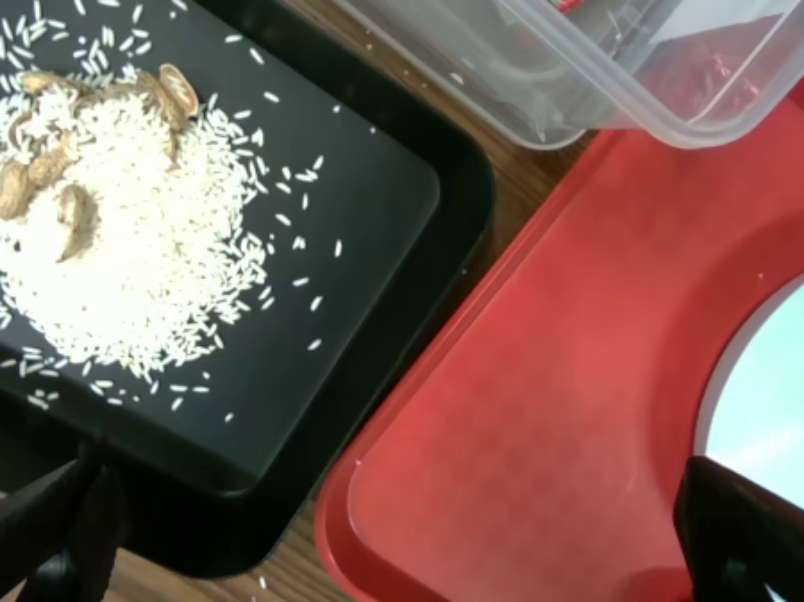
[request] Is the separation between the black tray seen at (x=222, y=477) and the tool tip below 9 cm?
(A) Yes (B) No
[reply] (B)
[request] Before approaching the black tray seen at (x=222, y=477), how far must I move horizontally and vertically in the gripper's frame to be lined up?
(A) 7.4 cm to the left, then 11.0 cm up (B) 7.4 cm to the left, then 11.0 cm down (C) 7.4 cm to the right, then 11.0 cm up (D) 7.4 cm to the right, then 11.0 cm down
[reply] (B)
